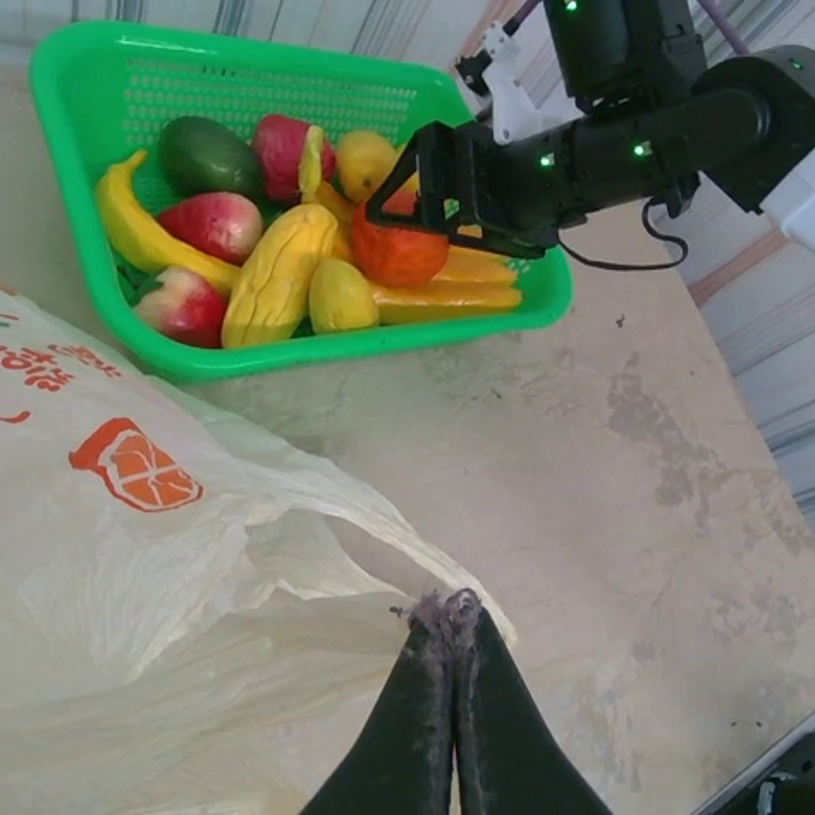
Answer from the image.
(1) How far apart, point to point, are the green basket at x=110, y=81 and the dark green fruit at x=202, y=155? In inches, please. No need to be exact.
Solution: 3 inches
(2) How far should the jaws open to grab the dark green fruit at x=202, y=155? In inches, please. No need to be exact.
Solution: 3 inches
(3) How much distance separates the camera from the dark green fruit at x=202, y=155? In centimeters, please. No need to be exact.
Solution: 49 centimeters
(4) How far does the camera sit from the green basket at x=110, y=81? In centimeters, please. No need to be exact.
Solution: 46 centimeters
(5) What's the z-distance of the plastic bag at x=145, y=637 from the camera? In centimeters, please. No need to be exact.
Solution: 20 centimeters
